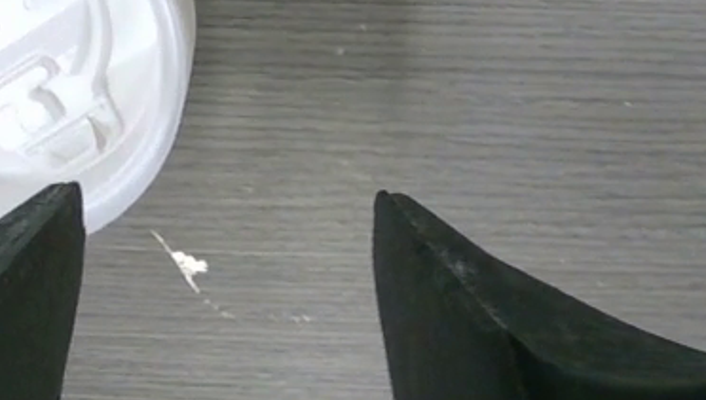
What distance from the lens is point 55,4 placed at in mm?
165

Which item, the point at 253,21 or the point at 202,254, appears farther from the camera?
the point at 202,254

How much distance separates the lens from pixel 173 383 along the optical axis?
0.262 metres

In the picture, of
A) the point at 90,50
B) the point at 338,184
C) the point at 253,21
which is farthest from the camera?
the point at 338,184

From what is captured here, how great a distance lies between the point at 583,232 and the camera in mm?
252

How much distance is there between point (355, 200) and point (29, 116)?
3.93 inches

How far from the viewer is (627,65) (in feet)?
0.766

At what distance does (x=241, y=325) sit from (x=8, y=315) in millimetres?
160

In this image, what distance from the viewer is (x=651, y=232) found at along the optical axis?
253 millimetres

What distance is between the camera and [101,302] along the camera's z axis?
0.818ft

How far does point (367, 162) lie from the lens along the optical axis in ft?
0.782

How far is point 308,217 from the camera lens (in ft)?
0.799

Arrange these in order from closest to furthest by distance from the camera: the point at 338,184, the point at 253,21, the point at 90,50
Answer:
the point at 90,50, the point at 253,21, the point at 338,184

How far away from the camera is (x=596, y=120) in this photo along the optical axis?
0.784 ft

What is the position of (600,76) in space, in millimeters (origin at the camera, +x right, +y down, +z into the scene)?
(67, -34, 234)

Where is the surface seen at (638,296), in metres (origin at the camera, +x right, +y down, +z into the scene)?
(0.083, 0.028, 0.261)

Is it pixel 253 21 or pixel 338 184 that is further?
pixel 338 184

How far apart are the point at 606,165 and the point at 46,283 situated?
0.570ft

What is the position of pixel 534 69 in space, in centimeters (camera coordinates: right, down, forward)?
(4.9, -3.6, 23.2)

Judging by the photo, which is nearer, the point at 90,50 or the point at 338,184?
the point at 90,50

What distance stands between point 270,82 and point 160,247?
61 mm

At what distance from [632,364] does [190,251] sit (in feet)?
0.599

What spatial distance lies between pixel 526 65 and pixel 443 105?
0.082 feet
